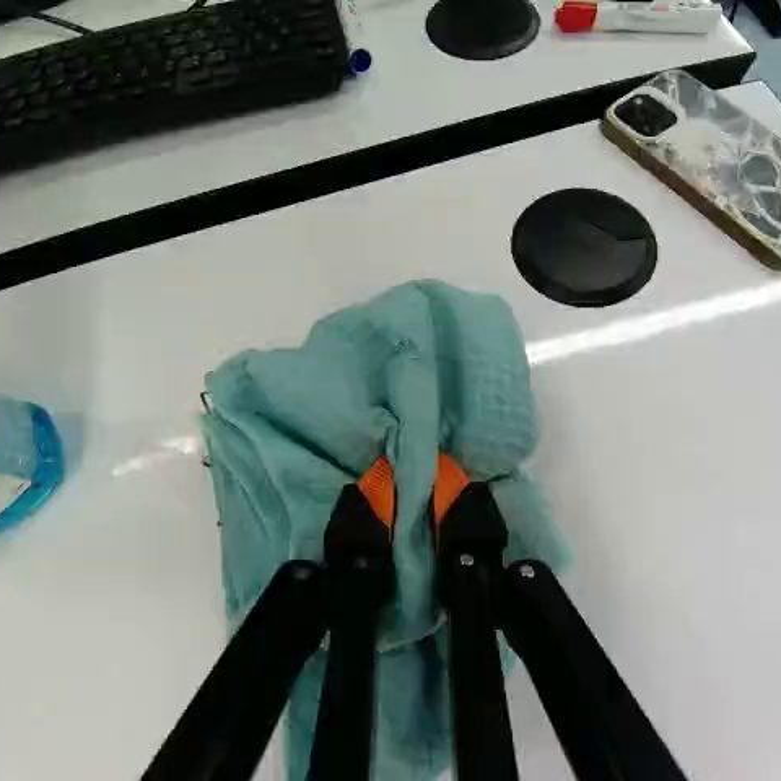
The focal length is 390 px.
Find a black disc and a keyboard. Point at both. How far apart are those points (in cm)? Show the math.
Black disc: pixel (584, 248), depth ≈ 24.7 cm
Keyboard: pixel (119, 90), depth ≈ 27.0 cm
Offset across the image ≈ 34.2 cm
Depth offset = 27.0 − 24.7 = 2.3 cm
Distance = √(offset across the image² + depth offset²) = √(34.2² + 2.3²) = 34.3 cm
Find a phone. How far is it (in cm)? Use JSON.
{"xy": [734, 168], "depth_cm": 24.9}
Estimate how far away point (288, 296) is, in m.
0.25
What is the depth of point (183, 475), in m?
0.22
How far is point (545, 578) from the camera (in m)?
0.12
